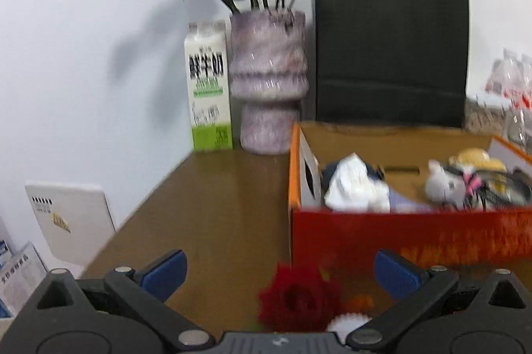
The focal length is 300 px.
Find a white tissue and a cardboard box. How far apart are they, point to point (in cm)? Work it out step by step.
White tissue: pixel (353, 191), depth: about 26.5 cm
Cardboard box: pixel (326, 239), depth: about 21.4 cm
Gap in the image plane: about 4.6 cm
Depth gap = 26.5 - 21.4 = 5.1 cm
Distance = sqrt(gap in the image plane^2 + depth gap^2) = sqrt(4.6^2 + 5.1^2) = 6.9 cm
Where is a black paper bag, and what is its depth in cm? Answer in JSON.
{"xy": [392, 32], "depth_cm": 39.7}
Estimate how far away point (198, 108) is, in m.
0.49
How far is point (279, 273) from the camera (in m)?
0.19
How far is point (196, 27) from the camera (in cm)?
45.2
